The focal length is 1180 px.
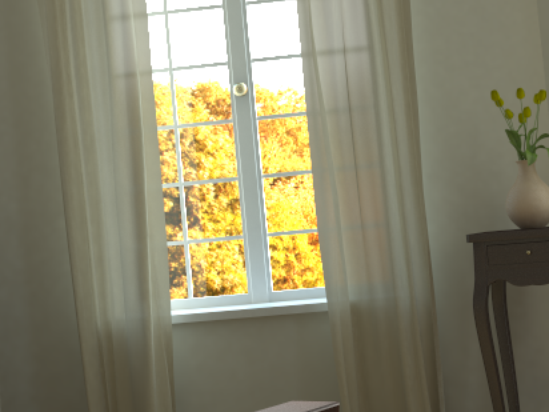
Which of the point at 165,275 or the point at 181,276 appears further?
the point at 181,276

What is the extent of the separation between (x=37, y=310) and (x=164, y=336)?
674 millimetres

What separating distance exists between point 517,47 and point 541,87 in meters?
0.21

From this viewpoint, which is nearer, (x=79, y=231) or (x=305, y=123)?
(x=79, y=231)

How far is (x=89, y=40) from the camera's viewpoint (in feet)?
18.0

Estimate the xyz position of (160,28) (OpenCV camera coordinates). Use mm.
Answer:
(-575, -894, 5921)

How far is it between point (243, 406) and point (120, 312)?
72 cm

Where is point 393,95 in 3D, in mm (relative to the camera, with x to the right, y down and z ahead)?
(535, -497, 5294)

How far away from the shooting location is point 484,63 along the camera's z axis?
17.8 feet

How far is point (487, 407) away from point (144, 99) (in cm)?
210

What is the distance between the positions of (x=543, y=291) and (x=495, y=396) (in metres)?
0.62

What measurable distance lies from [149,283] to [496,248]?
154 cm

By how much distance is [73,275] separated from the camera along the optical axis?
5.39 metres

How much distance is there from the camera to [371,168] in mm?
5304

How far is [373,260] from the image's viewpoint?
532 centimetres

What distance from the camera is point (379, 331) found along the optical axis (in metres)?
5.32

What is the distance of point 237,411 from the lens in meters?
5.55

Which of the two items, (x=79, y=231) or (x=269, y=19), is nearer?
(x=79, y=231)

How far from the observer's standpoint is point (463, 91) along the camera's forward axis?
544 centimetres

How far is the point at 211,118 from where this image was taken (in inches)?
232

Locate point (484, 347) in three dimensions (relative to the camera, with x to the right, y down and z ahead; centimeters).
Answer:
(89, 60, 503)
